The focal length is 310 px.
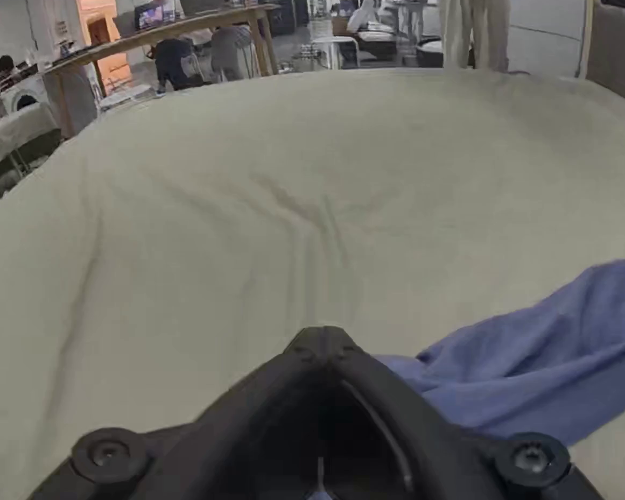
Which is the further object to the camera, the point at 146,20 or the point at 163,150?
the point at 146,20

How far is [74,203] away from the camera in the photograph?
1.398ft

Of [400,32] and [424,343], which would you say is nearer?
[424,343]

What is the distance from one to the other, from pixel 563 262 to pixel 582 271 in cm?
2.4

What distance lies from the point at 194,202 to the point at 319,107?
377 mm

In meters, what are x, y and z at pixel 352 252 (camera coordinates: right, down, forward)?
(0.039, 0.003, 0.298)

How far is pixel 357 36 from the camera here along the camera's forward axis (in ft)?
9.39

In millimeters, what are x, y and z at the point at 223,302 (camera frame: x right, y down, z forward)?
(-79, 48, 266)

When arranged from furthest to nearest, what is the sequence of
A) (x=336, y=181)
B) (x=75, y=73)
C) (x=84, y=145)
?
1. (x=75, y=73)
2. (x=84, y=145)
3. (x=336, y=181)

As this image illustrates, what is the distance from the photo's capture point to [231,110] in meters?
0.67

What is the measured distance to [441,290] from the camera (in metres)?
0.25

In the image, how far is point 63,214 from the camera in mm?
404

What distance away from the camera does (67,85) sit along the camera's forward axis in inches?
62.02

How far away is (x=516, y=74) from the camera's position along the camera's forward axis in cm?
81.6

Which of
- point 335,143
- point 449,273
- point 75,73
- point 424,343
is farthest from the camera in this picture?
point 75,73

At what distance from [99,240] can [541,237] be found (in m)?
0.54

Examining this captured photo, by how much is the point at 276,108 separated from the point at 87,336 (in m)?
0.59

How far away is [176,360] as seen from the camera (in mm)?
224

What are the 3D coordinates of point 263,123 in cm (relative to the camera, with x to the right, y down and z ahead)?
(-10.1, -25.3, 57.6)

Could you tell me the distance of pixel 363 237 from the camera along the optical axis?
12.23 inches

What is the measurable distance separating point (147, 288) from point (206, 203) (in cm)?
14.6

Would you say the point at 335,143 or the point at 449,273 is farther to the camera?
the point at 335,143

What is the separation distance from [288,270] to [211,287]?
0.07m
